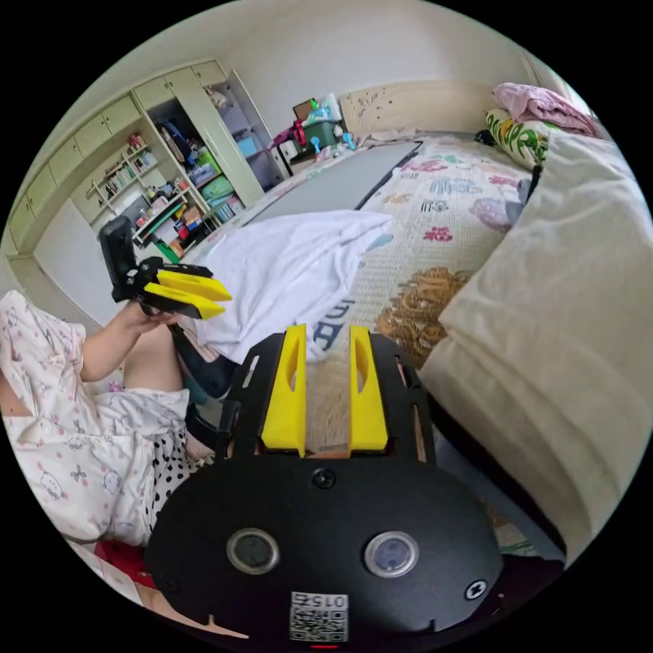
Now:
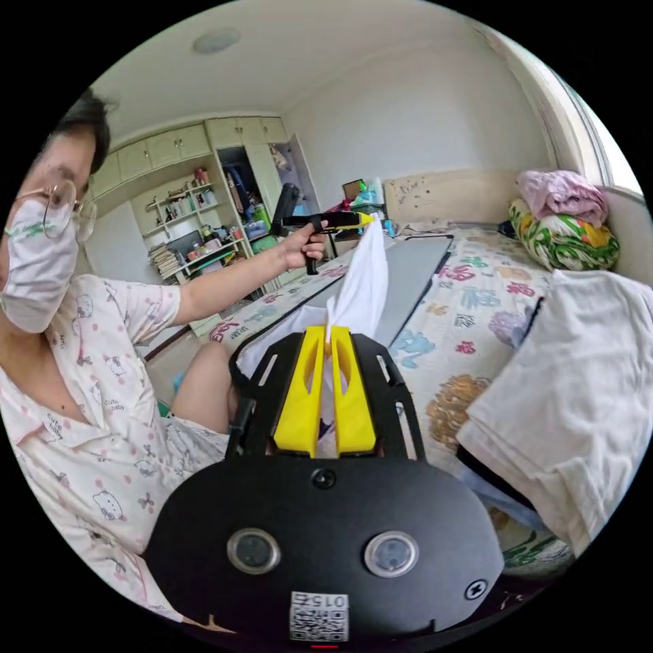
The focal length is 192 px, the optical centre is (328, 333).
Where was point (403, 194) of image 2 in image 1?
[362, 107]
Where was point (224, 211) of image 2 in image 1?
[166, 166]
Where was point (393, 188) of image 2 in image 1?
[350, 101]
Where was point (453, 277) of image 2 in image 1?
[419, 169]
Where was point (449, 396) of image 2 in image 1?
[415, 301]
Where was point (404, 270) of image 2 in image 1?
[359, 170]
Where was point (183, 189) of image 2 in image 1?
[119, 161]
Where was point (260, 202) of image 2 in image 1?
[203, 145]
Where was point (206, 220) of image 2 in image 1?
[148, 182]
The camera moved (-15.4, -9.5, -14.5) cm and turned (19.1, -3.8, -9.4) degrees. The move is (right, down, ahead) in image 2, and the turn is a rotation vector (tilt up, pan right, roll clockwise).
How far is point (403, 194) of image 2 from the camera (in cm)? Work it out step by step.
In image 1: (362, 107)
Lens distortion: too large to triangulate
Depth by eye ~ 235.3 cm
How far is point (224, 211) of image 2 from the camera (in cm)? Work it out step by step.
In image 1: (166, 166)
Lens distortion: too large to triangulate
Depth by eye ~ 285.9 cm
